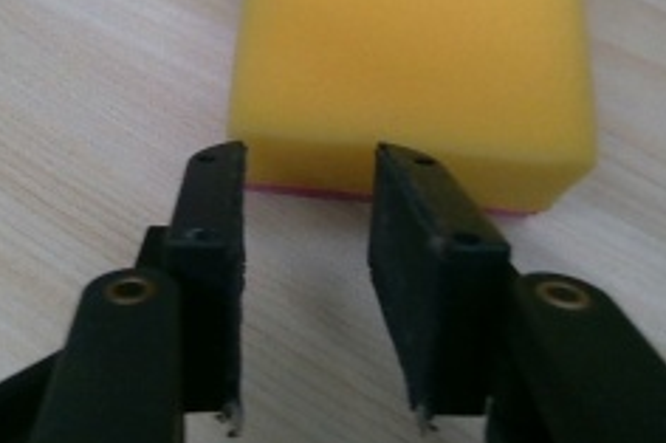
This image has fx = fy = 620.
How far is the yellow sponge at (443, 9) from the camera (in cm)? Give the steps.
Real span: about 6.7 cm
Edges: (244, 9), (579, 9)
Span in the image = 579 - 244 = 335 px
Distance from the camera = focal length * real span / span in the image = 620 * 6.7 / 335 = 12.4 cm
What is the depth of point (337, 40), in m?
0.12
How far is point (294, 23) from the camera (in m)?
0.12
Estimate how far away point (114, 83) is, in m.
0.15
